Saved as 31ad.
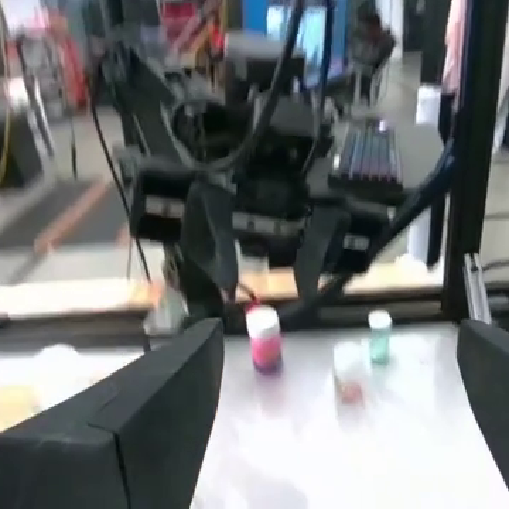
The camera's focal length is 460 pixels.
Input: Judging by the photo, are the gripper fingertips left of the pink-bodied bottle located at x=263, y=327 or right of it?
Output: Right
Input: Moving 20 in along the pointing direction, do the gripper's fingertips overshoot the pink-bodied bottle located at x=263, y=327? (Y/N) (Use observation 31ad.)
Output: Y
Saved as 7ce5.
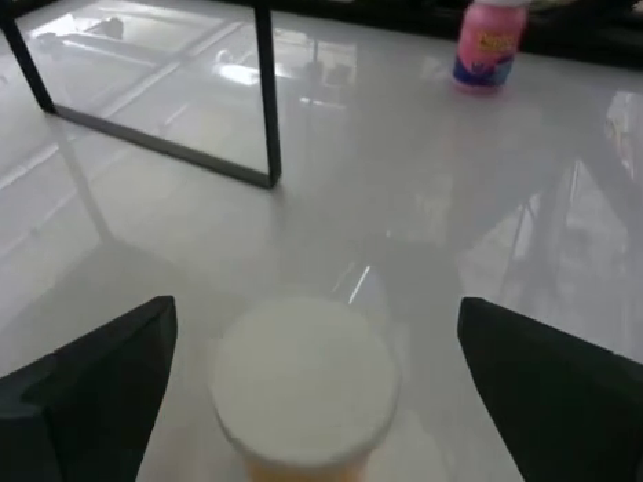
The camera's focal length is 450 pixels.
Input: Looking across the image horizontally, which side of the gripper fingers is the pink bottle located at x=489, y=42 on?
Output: Right
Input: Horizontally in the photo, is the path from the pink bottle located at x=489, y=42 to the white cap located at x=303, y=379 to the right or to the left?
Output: Left
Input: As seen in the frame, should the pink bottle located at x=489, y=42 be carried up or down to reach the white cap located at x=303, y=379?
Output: Down
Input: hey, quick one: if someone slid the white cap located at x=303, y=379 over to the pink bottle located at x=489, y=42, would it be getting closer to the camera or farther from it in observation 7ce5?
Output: Farther
